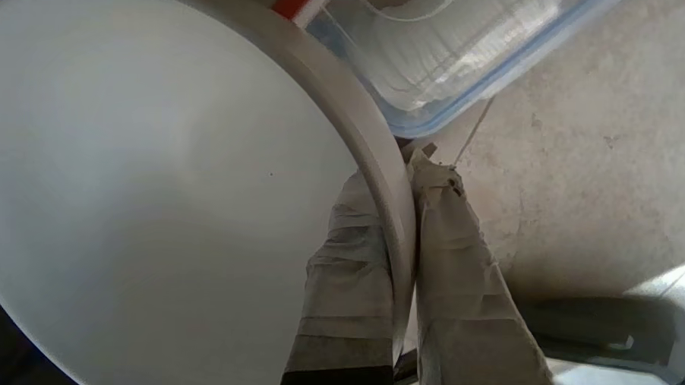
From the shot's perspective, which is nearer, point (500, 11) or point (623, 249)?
point (500, 11)

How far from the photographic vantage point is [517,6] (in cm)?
31.6

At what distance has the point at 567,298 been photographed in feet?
2.265

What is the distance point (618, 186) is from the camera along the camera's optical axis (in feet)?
1.996

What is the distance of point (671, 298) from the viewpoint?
2.084 feet

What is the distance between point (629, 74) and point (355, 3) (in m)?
0.360

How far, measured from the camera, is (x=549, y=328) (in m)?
0.516

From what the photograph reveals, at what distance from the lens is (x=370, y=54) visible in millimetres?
374

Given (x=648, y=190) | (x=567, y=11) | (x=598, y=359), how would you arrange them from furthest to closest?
(x=648, y=190), (x=598, y=359), (x=567, y=11)

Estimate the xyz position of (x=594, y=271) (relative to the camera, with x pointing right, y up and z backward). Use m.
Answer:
(0.354, -0.111, -0.667)

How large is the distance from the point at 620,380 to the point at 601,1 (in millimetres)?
368

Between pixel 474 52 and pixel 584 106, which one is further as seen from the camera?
pixel 584 106

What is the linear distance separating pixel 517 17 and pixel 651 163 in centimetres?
38.1

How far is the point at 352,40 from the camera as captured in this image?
372 mm

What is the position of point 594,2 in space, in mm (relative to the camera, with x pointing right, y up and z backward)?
(160, 120, -304)

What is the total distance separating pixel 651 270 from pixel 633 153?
0.560 ft

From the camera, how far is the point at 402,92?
37.0 centimetres
